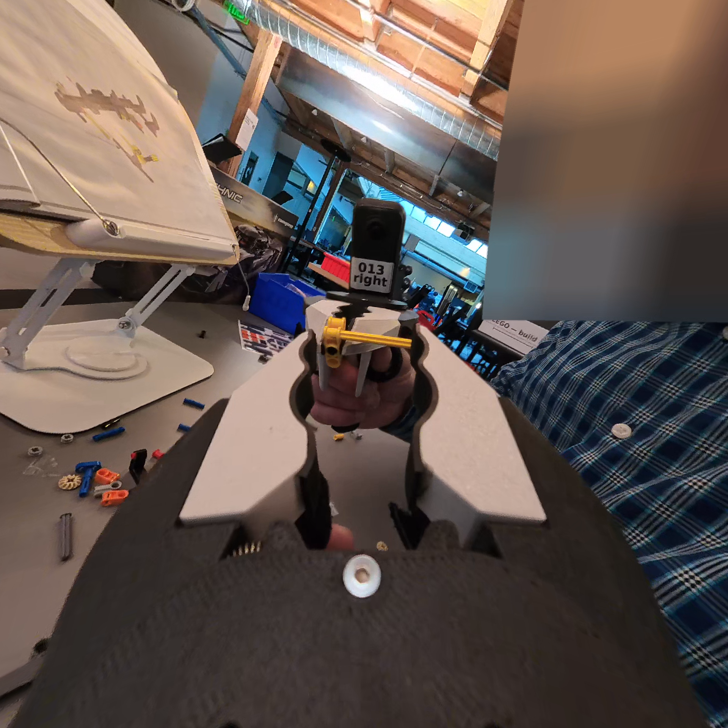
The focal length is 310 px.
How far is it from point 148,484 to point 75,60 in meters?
0.381

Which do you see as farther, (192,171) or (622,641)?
(192,171)

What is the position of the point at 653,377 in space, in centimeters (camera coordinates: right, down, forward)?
(20.4, 0.9, 21.5)

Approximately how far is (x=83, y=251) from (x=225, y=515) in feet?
0.866

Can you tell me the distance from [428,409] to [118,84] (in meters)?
0.431

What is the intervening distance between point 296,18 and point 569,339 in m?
4.866

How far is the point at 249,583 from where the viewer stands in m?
0.048

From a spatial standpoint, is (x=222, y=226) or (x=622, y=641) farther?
(x=222, y=226)

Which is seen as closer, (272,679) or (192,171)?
(272,679)

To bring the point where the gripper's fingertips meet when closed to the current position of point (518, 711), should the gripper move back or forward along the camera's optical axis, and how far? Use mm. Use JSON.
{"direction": "back", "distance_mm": 115}

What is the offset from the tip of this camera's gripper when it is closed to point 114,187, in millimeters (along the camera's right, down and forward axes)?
(-206, -131, 100)

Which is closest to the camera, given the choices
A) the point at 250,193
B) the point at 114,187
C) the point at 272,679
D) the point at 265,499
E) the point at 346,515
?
the point at 272,679

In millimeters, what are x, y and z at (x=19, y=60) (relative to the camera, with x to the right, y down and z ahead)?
(-230, -203, 205)

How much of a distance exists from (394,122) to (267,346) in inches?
179.71

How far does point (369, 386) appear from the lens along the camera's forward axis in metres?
0.242

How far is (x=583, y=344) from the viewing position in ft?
0.953

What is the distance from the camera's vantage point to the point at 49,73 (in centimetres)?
22.3

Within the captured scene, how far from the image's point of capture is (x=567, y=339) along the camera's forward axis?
0.323 meters

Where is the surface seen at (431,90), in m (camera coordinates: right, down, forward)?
(0.754, -3.042, 3.401)

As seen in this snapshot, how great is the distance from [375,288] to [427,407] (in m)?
0.213

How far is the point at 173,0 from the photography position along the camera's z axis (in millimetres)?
4016

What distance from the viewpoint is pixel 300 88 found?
401.8 cm

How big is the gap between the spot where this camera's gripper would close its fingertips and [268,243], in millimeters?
702

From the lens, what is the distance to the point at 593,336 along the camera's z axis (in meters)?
0.287

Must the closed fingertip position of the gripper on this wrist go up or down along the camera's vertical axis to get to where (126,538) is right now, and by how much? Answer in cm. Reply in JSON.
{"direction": "down", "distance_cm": 4.9}

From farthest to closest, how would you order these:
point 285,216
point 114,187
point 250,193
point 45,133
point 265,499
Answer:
point 285,216
point 250,193
point 114,187
point 45,133
point 265,499

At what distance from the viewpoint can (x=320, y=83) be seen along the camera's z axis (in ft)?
12.954
